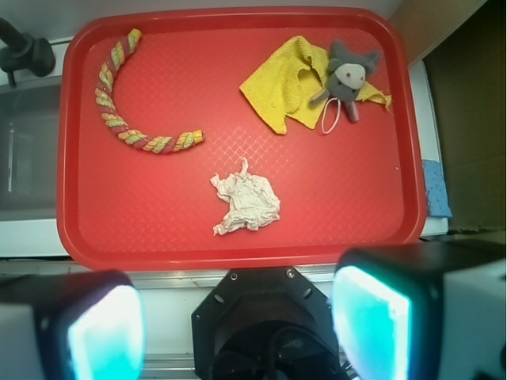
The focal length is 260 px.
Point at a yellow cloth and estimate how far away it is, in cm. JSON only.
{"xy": [289, 87], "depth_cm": 29.1}
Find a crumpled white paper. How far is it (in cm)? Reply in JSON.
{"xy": [245, 203], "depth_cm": 27.6}
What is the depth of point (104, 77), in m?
0.301
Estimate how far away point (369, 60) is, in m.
0.278
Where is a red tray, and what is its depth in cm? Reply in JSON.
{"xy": [87, 230], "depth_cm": 29.1}
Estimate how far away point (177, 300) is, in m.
0.287
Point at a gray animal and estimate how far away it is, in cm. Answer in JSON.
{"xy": [346, 79], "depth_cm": 27.1}
